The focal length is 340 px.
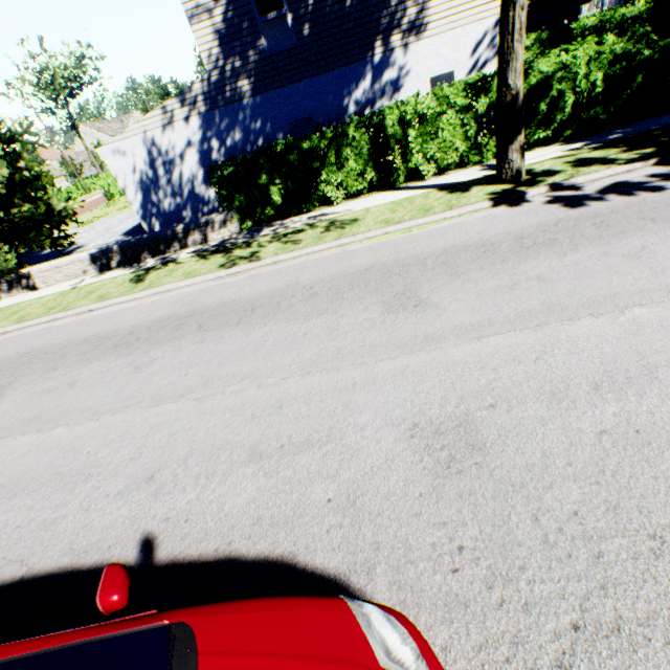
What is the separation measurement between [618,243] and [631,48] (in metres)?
7.56

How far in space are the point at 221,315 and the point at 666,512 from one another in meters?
6.57

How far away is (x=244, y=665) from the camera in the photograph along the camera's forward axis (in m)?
1.50

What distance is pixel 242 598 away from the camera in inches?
70.5

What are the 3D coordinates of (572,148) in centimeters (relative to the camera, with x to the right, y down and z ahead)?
(644, -508, 910)

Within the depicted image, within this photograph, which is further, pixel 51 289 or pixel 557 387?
pixel 51 289

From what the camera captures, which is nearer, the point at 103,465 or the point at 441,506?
the point at 441,506

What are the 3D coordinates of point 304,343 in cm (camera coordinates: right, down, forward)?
(-48, 14, 520)

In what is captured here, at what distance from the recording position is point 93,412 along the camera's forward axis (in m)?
5.18

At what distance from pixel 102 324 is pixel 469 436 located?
850cm

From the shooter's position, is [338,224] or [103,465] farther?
[338,224]

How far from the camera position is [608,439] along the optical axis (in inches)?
114

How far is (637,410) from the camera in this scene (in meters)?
3.02

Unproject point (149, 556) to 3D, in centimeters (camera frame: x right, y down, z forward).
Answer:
(-173, 206, 312)

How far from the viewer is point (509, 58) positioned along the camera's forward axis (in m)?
6.80

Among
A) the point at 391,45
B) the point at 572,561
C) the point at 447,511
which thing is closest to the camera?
the point at 572,561

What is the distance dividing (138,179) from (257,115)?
17.5ft

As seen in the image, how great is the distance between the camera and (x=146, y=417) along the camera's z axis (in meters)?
4.77

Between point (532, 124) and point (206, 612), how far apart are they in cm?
1243

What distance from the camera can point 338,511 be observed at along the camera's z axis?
118 inches

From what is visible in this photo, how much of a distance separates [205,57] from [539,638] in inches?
598

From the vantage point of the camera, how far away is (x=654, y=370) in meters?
3.29

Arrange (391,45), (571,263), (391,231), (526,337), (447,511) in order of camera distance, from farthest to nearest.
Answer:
(391,45) > (391,231) > (571,263) > (526,337) > (447,511)
